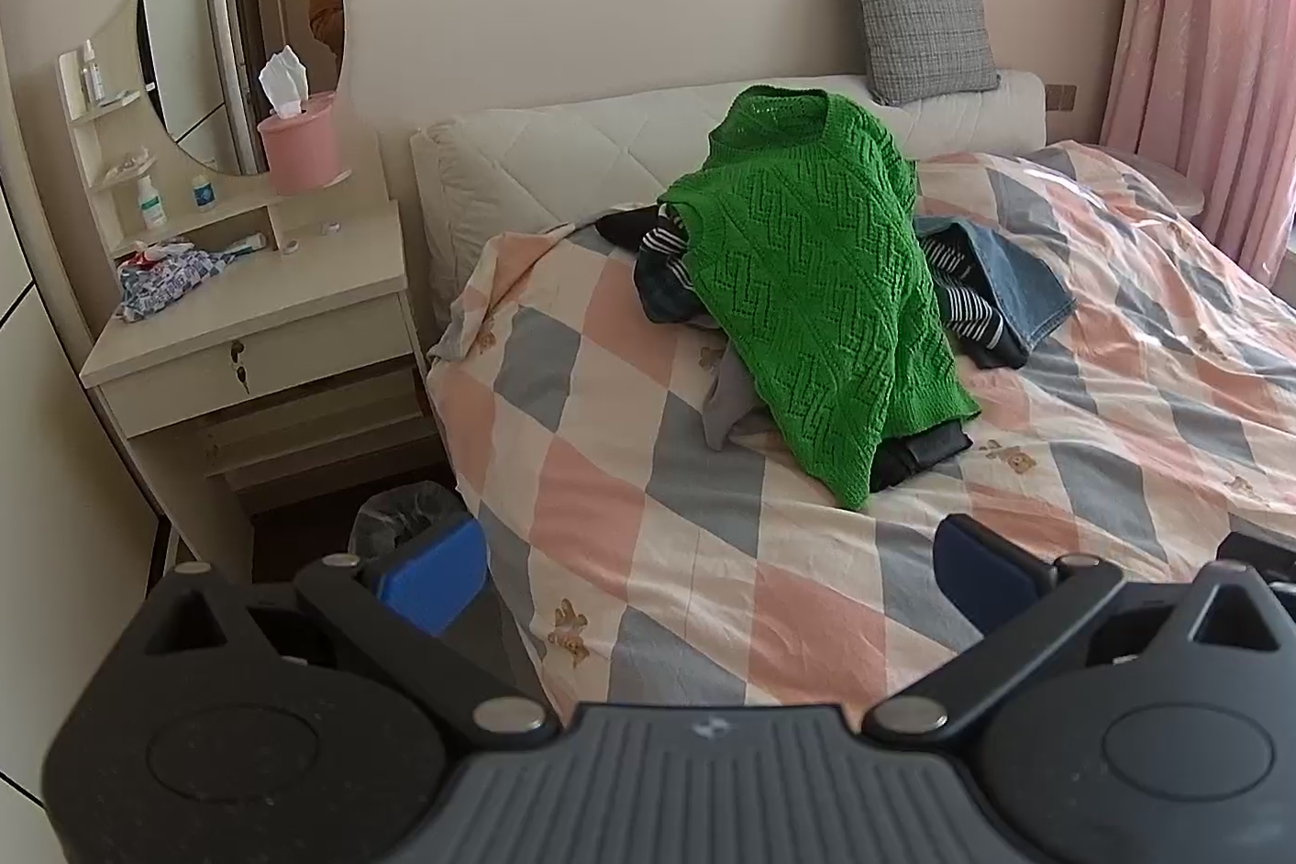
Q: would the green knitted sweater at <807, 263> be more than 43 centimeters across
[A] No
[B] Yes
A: [A] No
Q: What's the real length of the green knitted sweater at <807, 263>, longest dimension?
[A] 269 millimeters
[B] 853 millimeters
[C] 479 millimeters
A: [C] 479 millimeters
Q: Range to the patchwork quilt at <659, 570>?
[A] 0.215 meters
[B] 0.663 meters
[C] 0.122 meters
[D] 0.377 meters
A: [B] 0.663 meters
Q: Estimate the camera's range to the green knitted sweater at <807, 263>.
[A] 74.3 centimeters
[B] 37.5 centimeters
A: [A] 74.3 centimeters
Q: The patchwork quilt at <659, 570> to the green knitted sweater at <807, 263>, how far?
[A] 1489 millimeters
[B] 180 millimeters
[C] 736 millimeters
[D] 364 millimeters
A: [D] 364 millimeters
